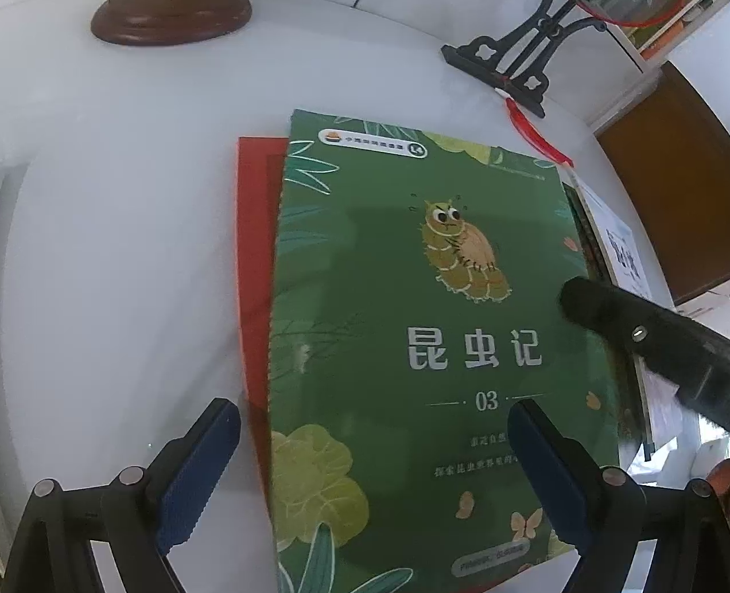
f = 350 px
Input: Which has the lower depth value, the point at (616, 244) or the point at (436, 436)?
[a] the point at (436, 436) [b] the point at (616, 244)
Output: a
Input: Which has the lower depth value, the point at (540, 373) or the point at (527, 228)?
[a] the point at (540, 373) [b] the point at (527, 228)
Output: a
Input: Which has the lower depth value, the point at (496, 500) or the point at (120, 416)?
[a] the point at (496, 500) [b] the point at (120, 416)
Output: b
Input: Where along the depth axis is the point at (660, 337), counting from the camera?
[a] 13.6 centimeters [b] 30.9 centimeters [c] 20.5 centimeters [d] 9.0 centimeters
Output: d
